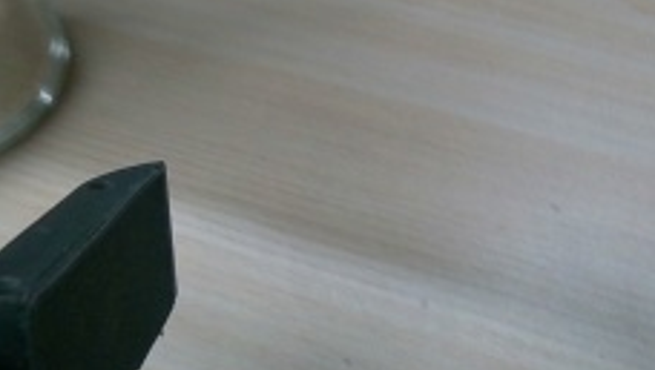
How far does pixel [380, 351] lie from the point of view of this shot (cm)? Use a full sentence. Pixel [380, 351] is at a depth of 17.2 centimetres.
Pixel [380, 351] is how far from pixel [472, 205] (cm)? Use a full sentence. The distance of pixel [472, 205] from pixel [380, 351] is about 5.2 centimetres.
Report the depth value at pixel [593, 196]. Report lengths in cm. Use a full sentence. Seen from the camera, pixel [593, 196] lies at a depth of 18.6 centimetres.
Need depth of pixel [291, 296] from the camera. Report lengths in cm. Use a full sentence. The camera sees pixel [291, 296] at a depth of 18.3 centimetres.
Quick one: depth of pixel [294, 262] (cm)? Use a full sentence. The picture puts pixel [294, 262] at a depth of 18.9 centimetres.
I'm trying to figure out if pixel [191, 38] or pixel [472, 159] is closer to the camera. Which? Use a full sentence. Comparing pixel [191, 38] and pixel [472, 159], the smaller distance from the camera belongs to pixel [472, 159].
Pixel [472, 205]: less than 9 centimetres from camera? no
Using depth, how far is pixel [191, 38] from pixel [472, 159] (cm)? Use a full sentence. Measured point to point, pixel [191, 38] and pixel [472, 159] are 11.7 centimetres apart.
